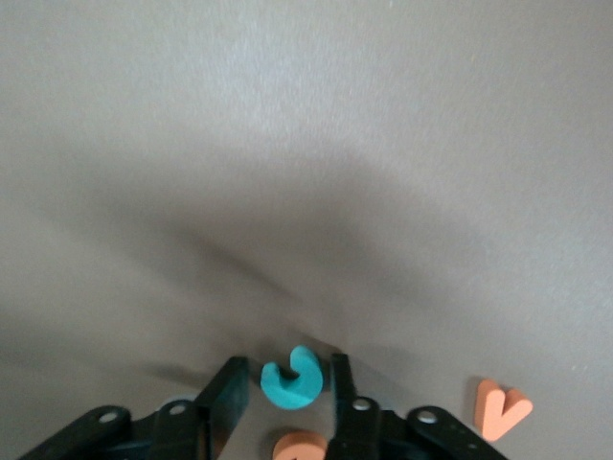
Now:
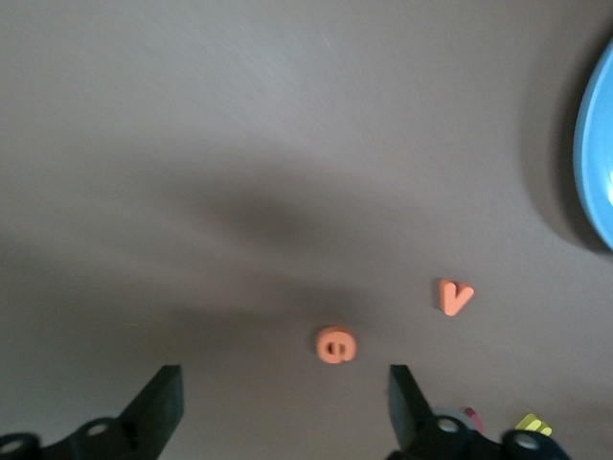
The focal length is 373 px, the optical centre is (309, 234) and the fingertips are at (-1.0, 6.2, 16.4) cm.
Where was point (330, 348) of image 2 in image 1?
out of view
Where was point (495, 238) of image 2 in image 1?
[578, 326]
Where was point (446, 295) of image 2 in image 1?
[489, 408]
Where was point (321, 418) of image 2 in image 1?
out of view
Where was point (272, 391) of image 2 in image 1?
out of view
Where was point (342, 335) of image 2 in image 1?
[313, 451]
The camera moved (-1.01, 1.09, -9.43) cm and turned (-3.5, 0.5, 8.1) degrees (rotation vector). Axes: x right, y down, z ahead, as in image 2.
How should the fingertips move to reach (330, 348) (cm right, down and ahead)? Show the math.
In image 1: out of view, so can't triangulate
Depth by eye ≈ 25.8 cm
Right of the camera = (x - centre x) * depth / focal length = (330 - 309) * 25.8 / 373 = 1.5 cm
Down from the camera = (y - centre y) * depth / focal length = (348 - 234) * 25.8 / 373 = 7.9 cm
Offset = (right, down, depth) - fingertips = (1.5, 7.9, 25.8) - (-1.0, 6.2, 16.4) = (2.5, 1.7, 9.4) cm
Would the fingertips close on that exact spot? no
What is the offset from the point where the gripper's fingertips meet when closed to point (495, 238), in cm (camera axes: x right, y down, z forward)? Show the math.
In image 1: (578, 326)
Lens distortion: small
With the camera's turn undone = (578, 326) rotated by (3.5, -0.5, -8.1) degrees = (579, 264)
Parallax in x = 579 - 495 = 84 px
Pixels from centre = 579 - 309 = 270 px
Depth = (focal length * move right - pixels from centre * move ahead) / parallax = (373 * (-1.01) - 270 * (-9.43)) / 84 = (-376.73 - (-2546.1)) / 84 = 2169.37 / 84 = 25.8 cm
Right of the camera = (x - centre x) * depth / focal length = (495 - 309) * 25.8 / 373 = 12.9 cm
Down from the camera = (y - centre y) * depth / focal length = (238 - 234) * 25.8 / 373 = 0.3 cm
Offset = (right, down, depth) - fingertips = (12.9, 0.3, 25.8) - (-1.0, 6.2, 16.4) = (13.9, -5.9, 9.4) cm
Would the fingertips close on that exact spot? no
